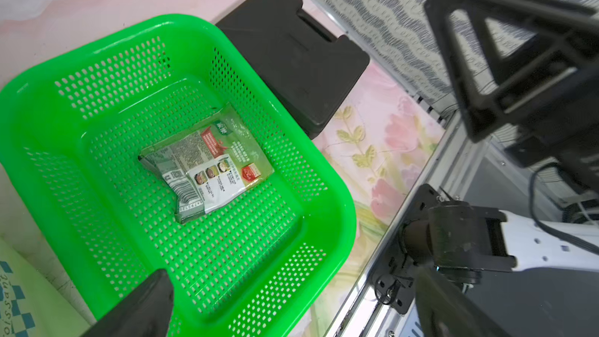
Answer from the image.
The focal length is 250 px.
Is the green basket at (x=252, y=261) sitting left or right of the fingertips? Left
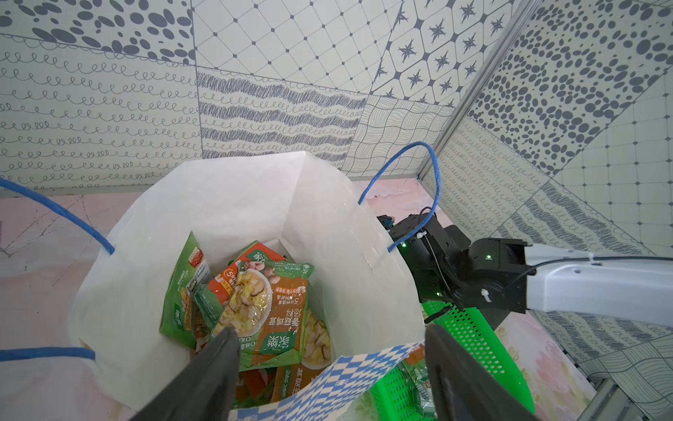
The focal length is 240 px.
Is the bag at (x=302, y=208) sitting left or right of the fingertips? Left
